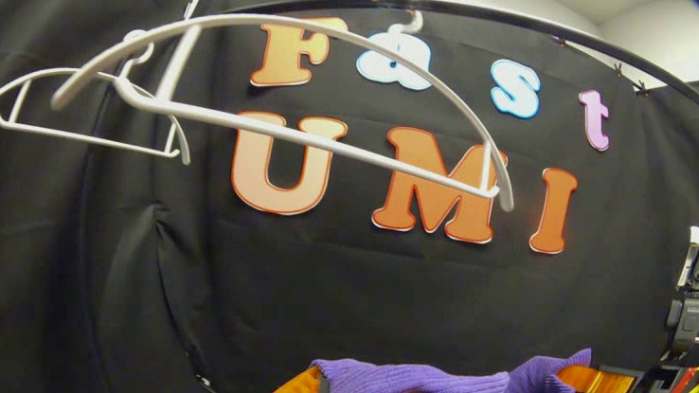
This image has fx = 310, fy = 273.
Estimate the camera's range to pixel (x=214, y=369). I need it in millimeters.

818

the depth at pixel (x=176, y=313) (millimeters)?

820

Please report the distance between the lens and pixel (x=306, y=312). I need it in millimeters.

794

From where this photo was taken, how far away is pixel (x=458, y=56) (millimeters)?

878

